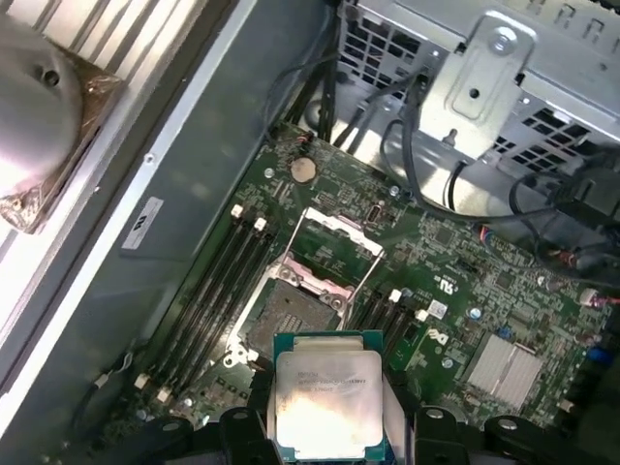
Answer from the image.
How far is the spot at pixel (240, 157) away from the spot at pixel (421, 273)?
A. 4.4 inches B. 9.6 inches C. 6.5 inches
C

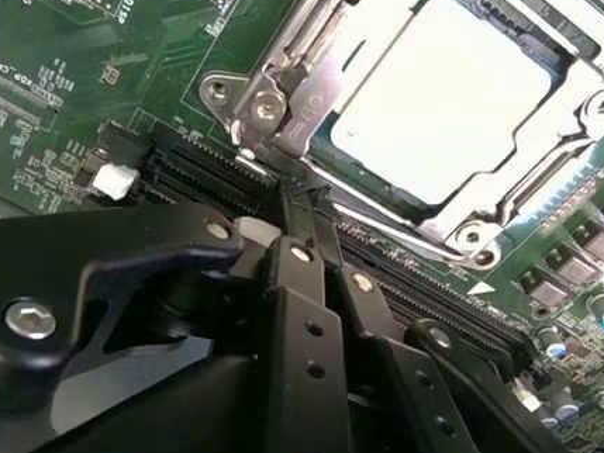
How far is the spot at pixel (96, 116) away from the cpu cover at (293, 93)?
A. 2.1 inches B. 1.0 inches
A

